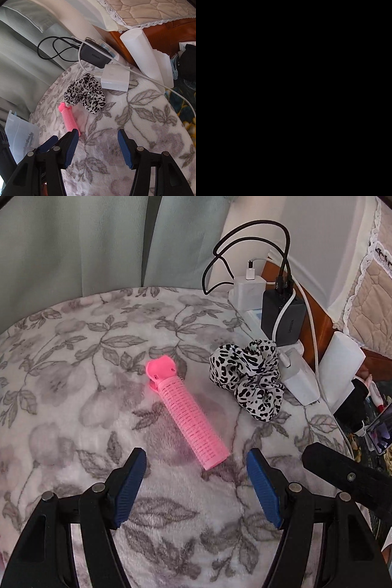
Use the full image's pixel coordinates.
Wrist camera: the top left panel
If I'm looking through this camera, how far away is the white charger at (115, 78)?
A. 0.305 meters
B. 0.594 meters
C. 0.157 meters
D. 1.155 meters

C.

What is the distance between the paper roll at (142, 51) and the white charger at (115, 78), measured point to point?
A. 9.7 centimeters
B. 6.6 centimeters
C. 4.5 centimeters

B.

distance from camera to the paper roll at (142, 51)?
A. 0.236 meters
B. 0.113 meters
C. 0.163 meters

B.

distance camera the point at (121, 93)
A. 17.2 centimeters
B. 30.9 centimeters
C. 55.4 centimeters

A.

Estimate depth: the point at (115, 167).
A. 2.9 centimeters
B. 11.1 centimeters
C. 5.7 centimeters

B.

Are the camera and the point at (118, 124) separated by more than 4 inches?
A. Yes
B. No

A.

